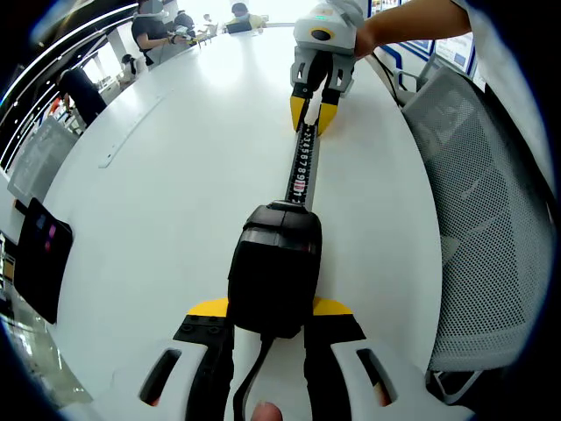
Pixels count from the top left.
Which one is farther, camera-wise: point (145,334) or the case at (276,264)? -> point (145,334)
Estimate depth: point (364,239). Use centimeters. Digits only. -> 16.9
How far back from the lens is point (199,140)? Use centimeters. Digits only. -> 26.0
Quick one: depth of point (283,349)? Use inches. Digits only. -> 5.0
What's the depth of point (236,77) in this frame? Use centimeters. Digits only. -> 37.1
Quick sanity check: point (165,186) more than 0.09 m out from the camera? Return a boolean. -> True
